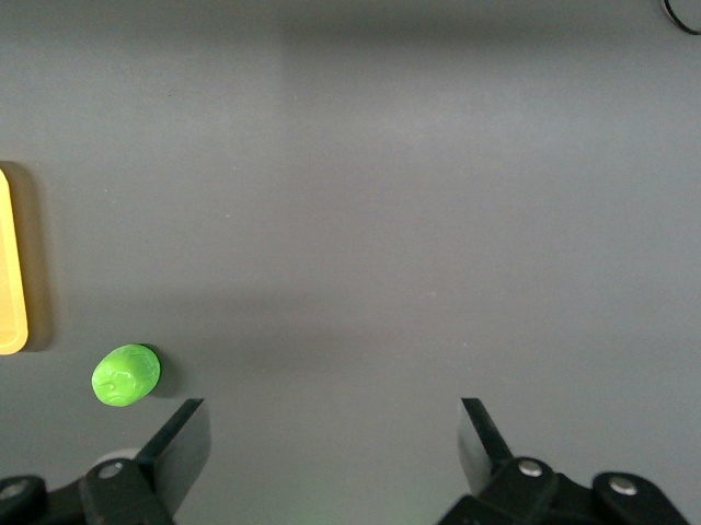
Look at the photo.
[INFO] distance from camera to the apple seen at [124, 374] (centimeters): 54.1
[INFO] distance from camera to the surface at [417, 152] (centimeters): 53.5
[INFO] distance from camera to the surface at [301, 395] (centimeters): 60.6
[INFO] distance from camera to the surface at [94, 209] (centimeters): 55.7
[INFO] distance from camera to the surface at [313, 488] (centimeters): 63.6
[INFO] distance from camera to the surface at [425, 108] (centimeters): 52.4
